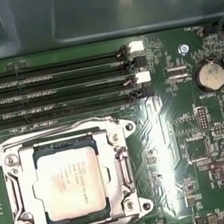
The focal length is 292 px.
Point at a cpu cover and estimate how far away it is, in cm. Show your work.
Position in the image: (117, 174)
Opposite edges: (9, 197), (131, 169)
Span in pixels = sqrt((131 - 9)^2 + (197 - 169)^2) = 125 px
Actual span: about 8.2 cm
Distance from the camera = focal length * actual span / span in pixels = 292 * 8.2 / 125 = 19.2 cm
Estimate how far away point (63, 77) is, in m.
0.197
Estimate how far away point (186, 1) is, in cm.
17.3
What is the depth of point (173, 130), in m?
0.206
